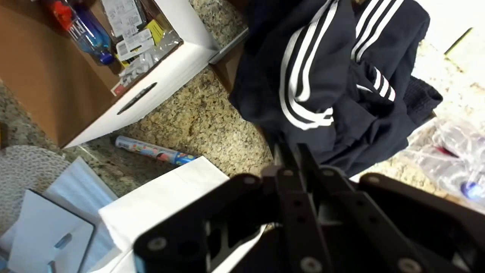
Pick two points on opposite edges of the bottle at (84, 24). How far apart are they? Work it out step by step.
Real size: about 7.6 cm
Edges: (70, 36), (94, 17)
Size in pixels = sqrt((94 - 70)^2 + (36 - 17)^2) = 31 px
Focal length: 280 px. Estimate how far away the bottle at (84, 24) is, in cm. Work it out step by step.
Distance = focal length * real size / size in pixels = 280 * 7.6 / 31 = 68.6 cm
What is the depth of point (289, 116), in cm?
48.8
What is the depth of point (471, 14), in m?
0.553
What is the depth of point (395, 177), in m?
0.680
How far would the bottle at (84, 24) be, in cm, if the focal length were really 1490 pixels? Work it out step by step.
Distance = focal length * real size / size in pixels = 1490 * 7.6 / 31 = 365.3 cm
